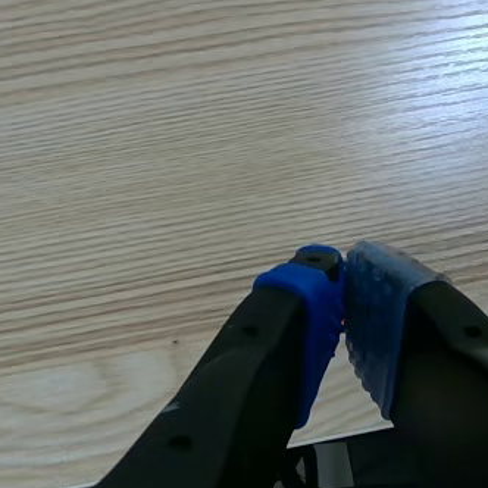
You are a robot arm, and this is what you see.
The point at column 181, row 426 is 10.3 cm above the work surface.
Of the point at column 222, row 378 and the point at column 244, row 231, the point at column 244, row 231 is lower.
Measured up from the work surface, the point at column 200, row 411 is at 10.1 cm.
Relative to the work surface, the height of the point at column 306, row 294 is 7.3 cm.
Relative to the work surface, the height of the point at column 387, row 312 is 6.8 cm.
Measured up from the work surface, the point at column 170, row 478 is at 11.0 cm.
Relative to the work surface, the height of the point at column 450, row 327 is 8.3 cm.
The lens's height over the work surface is 17.5 cm.
